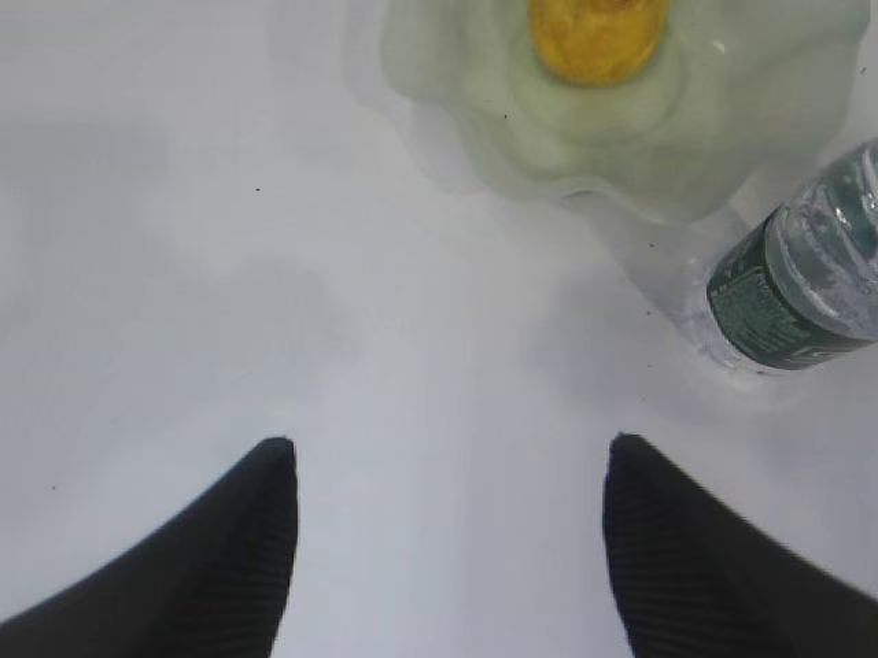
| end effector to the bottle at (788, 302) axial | 12.0 centimeters |
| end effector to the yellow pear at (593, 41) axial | 22.7 centimeters |
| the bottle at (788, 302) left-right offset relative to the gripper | Right: 11.7 centimeters |
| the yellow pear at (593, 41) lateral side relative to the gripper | Right |
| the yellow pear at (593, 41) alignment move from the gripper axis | Right: 6.6 centimeters, up: 7.5 centimeters |
